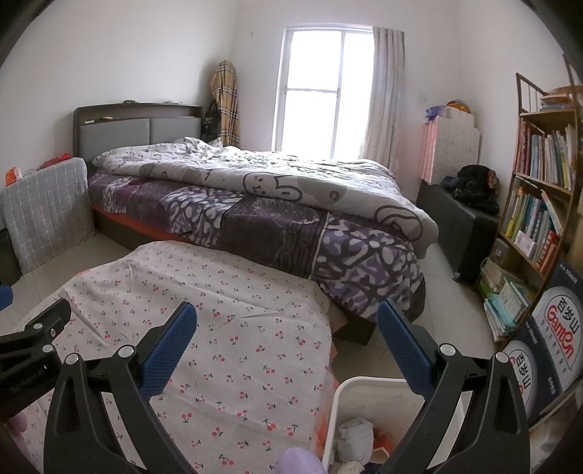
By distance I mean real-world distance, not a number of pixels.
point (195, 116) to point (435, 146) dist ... 2.46 metres
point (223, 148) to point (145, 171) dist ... 0.99 metres
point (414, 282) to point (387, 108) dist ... 2.15 metres
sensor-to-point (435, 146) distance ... 1.48 metres
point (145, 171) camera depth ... 0.96 metres
